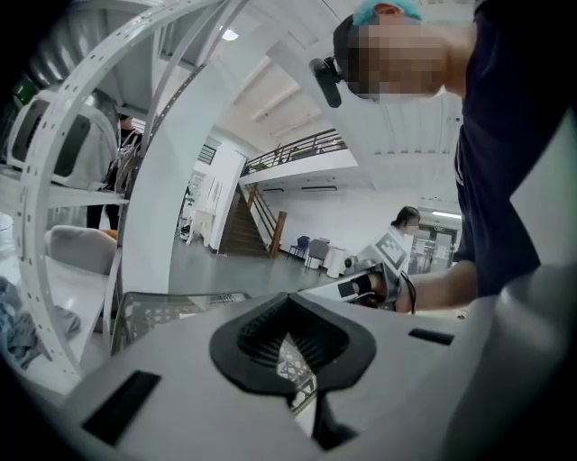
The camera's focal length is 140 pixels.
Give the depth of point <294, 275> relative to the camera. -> Roughly 2.60 meters.
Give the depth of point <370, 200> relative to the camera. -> Roughly 3.18 meters.
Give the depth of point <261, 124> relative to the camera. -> Roughly 5.48 meters.
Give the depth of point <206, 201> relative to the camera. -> Roughly 3.67 meters.
